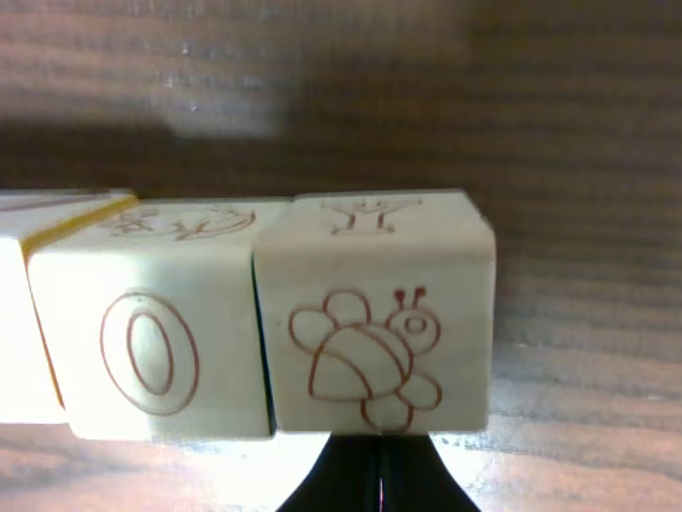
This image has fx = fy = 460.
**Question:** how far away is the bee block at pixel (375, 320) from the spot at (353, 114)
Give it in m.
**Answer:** 0.039m.

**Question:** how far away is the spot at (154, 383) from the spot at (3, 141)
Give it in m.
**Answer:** 0.059m.

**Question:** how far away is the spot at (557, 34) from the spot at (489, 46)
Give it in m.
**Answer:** 0.011m.

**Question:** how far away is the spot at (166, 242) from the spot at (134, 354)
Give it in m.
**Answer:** 0.016m.

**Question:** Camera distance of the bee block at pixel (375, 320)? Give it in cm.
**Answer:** 5.9cm.

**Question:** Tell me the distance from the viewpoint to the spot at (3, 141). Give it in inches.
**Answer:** 3.5in.

